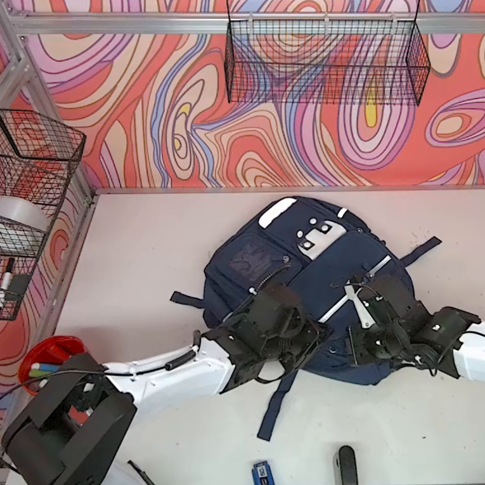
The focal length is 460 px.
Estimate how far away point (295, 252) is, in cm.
98.5
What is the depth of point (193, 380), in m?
0.560
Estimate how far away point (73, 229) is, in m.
1.209
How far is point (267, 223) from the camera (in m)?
1.049
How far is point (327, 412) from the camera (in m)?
0.871
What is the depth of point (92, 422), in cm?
43.7
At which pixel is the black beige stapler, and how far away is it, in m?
(345, 458), 0.762 m
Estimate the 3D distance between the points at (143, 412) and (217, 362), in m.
0.116
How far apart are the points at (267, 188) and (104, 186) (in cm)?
44.4
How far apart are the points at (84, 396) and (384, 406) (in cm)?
57.1
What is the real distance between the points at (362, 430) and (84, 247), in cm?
75.4
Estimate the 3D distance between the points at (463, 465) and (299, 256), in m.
0.488
